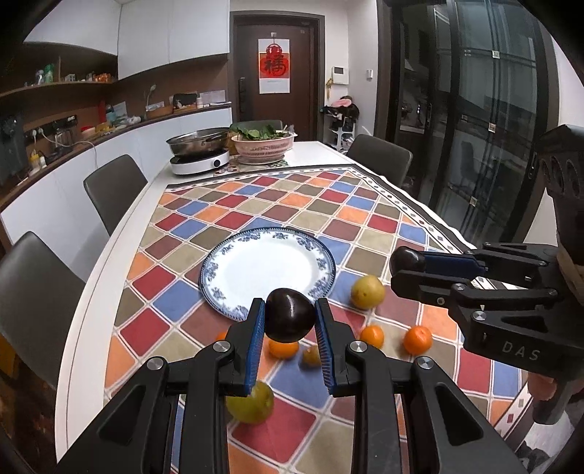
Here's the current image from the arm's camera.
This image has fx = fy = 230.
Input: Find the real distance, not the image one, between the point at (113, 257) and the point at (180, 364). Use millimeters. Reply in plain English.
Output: Best guess: 480 mm.
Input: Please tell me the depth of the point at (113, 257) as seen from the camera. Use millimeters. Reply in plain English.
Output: Approximately 393 mm.
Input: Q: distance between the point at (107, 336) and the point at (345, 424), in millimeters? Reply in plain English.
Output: About 351 mm, straight-line.
